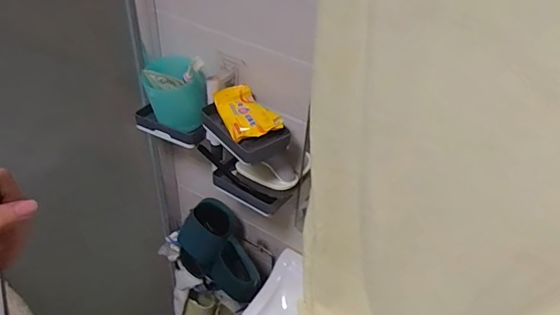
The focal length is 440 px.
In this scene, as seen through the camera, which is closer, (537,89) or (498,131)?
(537,89)

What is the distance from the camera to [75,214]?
1.01 meters

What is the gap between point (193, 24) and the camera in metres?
0.86

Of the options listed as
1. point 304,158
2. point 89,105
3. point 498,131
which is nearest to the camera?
point 498,131

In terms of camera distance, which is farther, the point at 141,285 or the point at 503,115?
the point at 141,285

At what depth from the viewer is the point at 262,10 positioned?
3.170 feet

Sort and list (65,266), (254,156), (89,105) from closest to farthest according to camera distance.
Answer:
(254,156) → (89,105) → (65,266)

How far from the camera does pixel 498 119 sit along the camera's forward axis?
451 mm

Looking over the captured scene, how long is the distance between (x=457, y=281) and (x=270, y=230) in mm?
405

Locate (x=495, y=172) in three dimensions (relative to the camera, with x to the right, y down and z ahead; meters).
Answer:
(0.241, 0.017, 0.492)

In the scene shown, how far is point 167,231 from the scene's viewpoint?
1.05 metres

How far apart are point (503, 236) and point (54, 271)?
41.02 inches

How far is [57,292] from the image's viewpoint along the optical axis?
45.21 inches

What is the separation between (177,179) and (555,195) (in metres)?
0.70

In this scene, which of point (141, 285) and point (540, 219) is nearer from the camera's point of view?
point (540, 219)

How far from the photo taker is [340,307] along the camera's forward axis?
80.4 cm

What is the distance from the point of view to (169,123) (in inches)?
30.60

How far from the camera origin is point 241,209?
919 millimetres

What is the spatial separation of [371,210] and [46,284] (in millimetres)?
922

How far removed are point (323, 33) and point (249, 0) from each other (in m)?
0.48

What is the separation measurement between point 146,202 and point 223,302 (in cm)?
30.0

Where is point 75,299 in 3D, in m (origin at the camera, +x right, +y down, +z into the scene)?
(-0.540, 0.376, 1.162)

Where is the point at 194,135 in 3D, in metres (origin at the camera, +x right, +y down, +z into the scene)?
(-0.148, -0.038, 0.764)
